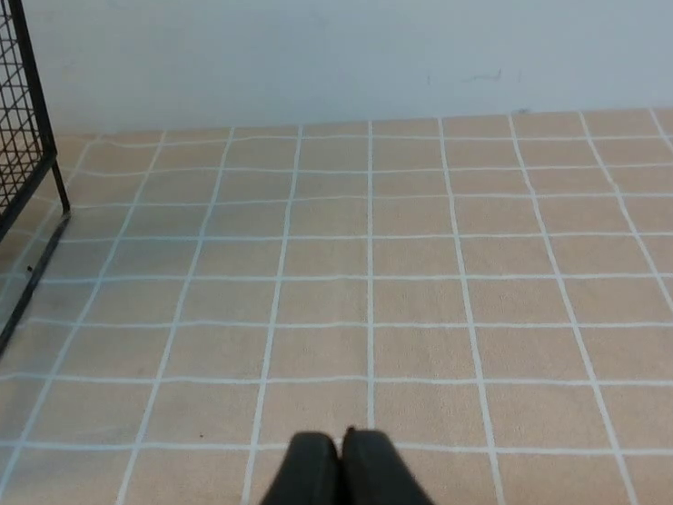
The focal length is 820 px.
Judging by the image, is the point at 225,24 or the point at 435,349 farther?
the point at 225,24

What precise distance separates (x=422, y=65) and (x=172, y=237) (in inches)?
8.73

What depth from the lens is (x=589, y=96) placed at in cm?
60.2

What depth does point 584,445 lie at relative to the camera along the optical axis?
1.130ft

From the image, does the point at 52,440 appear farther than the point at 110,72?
No

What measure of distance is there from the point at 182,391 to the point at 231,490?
6.7cm

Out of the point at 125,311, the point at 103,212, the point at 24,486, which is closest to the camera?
the point at 24,486

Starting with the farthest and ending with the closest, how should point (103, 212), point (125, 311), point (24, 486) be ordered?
point (103, 212) → point (125, 311) → point (24, 486)

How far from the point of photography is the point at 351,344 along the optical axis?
0.404 meters

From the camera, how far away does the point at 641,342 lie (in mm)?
397

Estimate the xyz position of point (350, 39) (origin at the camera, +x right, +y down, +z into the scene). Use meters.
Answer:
(0.009, -0.147, 0.575)

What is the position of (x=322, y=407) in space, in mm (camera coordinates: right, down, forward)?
(-6, 70, 368)

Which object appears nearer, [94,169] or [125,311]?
[125,311]

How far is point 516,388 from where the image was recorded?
374mm

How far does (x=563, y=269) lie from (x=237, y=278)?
0.178 m

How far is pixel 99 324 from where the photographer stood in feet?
1.392

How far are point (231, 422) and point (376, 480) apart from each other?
27.4 cm

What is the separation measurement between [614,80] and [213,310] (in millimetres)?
344

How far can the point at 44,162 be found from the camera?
0.492 m

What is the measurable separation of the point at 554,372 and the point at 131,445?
7.63 inches

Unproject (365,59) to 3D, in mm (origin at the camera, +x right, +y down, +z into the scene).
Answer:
(20, -135, 583)

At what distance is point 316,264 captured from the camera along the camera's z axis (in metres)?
0.462

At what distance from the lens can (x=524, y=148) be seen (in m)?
0.568
